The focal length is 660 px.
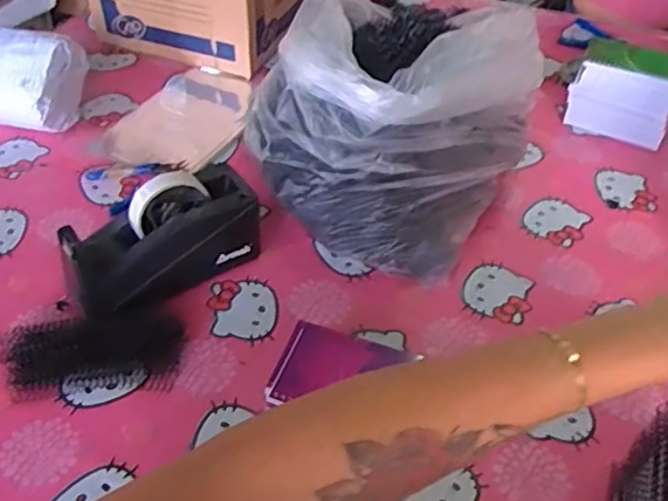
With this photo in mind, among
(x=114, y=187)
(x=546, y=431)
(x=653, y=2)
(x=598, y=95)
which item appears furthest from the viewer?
(x=653, y=2)

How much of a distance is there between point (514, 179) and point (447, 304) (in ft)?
0.806

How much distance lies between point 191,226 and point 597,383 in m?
0.437

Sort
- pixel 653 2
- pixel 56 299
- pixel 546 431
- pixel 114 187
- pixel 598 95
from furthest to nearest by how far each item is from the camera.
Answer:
pixel 653 2, pixel 598 95, pixel 114 187, pixel 56 299, pixel 546 431

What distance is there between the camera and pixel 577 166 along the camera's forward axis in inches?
35.81

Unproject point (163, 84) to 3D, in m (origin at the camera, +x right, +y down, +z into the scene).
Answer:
(-0.267, -0.258, 1.014)

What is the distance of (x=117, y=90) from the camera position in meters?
1.017

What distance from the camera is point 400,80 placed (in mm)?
674

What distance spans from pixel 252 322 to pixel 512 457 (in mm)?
287

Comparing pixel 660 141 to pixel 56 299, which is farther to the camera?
pixel 660 141

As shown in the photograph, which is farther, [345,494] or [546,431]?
[546,431]

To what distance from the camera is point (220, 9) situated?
99.0 centimetres

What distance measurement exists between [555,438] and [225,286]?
366mm

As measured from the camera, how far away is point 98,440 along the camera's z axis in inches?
23.16

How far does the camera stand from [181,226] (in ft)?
2.176

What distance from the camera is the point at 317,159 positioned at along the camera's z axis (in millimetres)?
707

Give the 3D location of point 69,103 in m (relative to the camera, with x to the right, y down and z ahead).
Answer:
(-0.369, -0.205, 0.901)

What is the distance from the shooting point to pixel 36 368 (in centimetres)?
61.0

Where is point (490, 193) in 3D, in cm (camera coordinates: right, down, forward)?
(19.3, -7.0, 82.1)

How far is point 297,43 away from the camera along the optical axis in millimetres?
693

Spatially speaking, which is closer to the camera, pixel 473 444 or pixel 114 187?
pixel 473 444

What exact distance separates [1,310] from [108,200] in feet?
0.666
